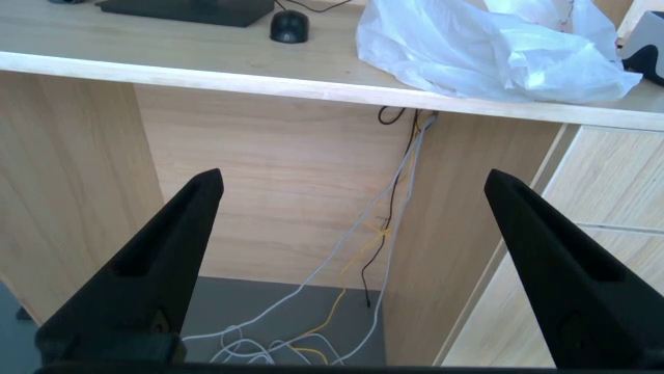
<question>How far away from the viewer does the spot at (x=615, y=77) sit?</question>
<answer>About 10.4 inches</answer>
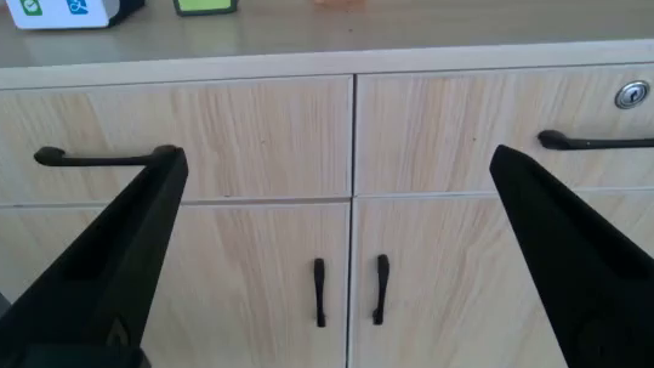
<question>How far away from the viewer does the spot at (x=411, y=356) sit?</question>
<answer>About 25.8 inches</answer>
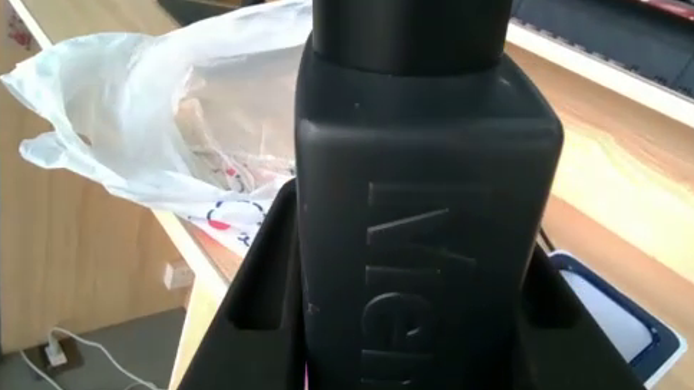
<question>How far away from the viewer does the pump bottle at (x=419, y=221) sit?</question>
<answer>About 2.5 inches</answer>
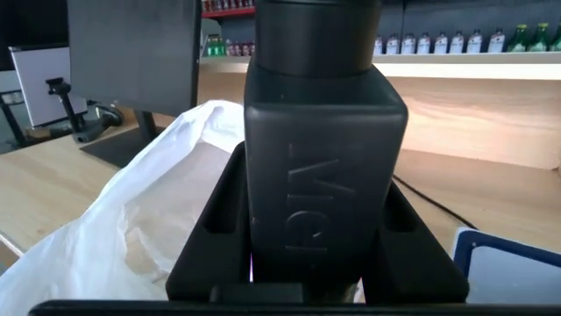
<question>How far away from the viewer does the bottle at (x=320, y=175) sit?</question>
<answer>About 2.5 inches</answer>
